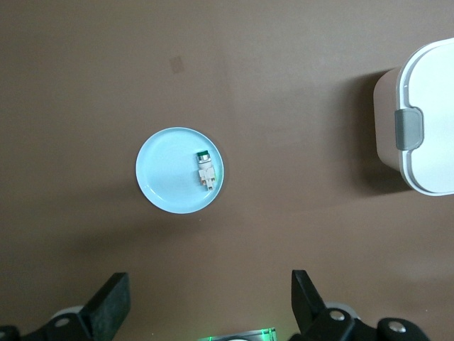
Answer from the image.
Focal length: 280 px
- Is the blue plate at x=166, y=163 more than 11 cm in width? True or false?
- True.
- depth of the blue plate at x=166, y=163
Roughly is fine.
- 59 cm.
